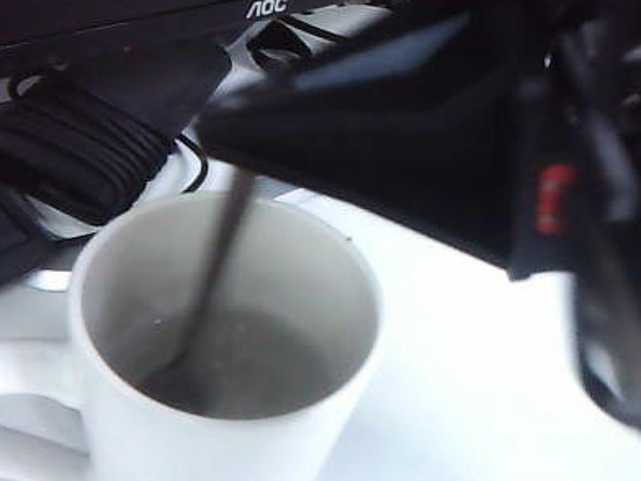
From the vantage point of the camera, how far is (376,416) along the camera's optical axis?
32.8cm

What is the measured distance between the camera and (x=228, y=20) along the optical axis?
35.8 centimetres

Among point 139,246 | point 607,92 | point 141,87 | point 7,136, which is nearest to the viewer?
point 607,92

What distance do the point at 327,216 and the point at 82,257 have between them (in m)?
0.222

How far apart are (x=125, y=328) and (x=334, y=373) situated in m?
0.064

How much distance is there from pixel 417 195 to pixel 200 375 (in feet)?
0.423

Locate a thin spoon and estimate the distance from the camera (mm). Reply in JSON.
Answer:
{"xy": [210, 262], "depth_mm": 233}

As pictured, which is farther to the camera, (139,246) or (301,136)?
(139,246)

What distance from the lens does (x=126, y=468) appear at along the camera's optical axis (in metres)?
0.206

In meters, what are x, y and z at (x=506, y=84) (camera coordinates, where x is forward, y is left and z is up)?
(0.142, -0.036, 0.031)

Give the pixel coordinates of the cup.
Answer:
(215,419)

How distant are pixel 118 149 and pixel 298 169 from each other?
220mm

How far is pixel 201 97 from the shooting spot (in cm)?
43.2

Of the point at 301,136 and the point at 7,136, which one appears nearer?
the point at 301,136

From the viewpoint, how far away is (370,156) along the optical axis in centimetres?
16.8

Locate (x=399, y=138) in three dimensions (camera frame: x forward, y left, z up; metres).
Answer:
(0.163, -0.017, 0.023)

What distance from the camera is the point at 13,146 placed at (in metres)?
0.352

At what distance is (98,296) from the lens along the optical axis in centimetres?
20.6

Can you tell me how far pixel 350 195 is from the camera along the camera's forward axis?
171mm
